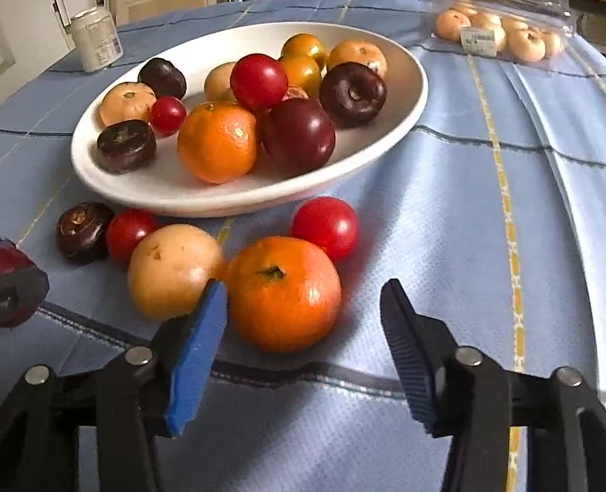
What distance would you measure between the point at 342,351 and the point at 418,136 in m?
0.153

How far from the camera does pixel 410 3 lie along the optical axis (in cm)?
42.0

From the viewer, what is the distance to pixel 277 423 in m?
0.121

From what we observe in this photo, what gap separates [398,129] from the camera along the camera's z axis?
0.168 m

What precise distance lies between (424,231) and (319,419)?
10.4cm

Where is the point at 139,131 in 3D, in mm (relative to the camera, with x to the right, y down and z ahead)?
(-108, -72, 208)

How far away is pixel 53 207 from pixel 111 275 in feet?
0.335

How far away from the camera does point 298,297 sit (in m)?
0.122

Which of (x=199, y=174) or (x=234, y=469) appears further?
(x=199, y=174)

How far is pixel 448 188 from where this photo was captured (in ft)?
0.623

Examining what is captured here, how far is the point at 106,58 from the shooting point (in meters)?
0.393

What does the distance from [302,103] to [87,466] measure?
205mm

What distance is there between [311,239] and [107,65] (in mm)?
448

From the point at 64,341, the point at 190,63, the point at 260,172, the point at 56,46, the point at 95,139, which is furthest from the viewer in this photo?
the point at 56,46

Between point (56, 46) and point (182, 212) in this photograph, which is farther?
point (56, 46)

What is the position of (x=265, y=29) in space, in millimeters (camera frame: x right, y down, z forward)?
(-38, -213, 305)

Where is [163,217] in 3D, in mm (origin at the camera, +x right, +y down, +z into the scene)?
(-75, -14, 182)

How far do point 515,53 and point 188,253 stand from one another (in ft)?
1.201

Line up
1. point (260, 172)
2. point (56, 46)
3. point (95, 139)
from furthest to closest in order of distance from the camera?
point (56, 46), point (95, 139), point (260, 172)

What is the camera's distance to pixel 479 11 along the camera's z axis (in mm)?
313

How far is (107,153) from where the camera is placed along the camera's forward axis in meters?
0.198

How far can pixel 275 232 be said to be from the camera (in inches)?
7.23

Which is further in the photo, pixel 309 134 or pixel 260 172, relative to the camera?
pixel 260 172
